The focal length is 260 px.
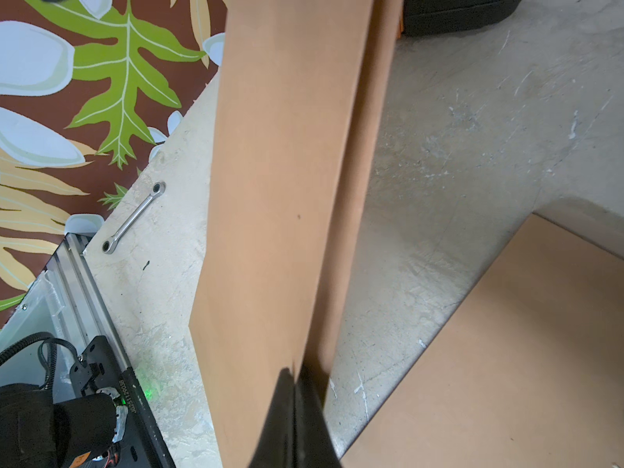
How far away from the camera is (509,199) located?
0.809 feet

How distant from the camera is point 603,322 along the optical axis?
0.21 metres

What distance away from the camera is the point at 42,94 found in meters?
0.32

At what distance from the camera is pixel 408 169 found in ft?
0.92

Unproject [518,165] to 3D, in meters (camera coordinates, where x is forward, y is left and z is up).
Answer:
(0.251, -0.185, 0.057)

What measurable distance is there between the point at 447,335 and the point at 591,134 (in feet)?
0.66

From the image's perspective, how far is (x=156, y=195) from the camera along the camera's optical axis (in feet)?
1.27

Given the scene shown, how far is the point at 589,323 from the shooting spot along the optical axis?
20.9cm

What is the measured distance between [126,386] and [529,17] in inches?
23.63

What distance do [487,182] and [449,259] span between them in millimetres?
76

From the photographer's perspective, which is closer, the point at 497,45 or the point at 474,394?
the point at 474,394

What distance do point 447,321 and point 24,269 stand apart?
2.090 feet

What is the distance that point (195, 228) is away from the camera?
35.2cm

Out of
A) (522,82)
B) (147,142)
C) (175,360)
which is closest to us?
(522,82)

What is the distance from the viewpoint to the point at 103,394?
0.30m

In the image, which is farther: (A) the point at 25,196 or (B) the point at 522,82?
(A) the point at 25,196

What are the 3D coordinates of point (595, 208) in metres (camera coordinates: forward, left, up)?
(0.227, -0.224, 0.019)

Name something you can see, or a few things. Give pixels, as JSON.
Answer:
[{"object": "file bag", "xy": [276, 202]}]
